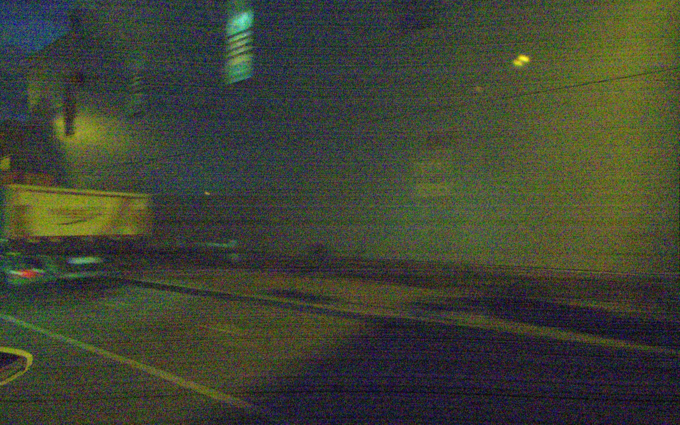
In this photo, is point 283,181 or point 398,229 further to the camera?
point 283,181

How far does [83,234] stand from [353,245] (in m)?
6.47

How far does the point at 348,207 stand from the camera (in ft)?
33.7

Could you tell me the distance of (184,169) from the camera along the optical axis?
14320 mm

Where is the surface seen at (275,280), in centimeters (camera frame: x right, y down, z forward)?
(-153, 139, 816)

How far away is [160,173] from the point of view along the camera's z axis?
15198mm

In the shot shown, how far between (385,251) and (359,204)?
1520 mm

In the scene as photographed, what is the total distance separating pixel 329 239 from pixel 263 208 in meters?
2.89

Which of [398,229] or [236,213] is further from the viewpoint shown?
[236,213]

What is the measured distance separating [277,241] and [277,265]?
1.96 m

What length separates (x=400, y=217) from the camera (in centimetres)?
943

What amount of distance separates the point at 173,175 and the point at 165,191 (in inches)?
33.1

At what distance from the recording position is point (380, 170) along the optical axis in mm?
9701

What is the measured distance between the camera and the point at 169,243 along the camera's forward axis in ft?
49.0

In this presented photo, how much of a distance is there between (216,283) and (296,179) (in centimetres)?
448

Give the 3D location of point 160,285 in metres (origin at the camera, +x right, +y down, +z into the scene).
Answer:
(-4.24, 1.51, 8.18)

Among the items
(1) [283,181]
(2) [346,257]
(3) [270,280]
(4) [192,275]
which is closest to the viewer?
(3) [270,280]

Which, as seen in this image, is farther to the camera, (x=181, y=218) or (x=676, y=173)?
(x=181, y=218)

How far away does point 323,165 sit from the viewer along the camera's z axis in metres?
10.7

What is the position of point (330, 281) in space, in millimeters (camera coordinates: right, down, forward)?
(-236, 1369, 7957)

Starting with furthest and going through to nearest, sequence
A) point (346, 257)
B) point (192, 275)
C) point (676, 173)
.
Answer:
point (346, 257) → point (192, 275) → point (676, 173)

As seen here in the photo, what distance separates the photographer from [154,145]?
15.4m

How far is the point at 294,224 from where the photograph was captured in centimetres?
1133
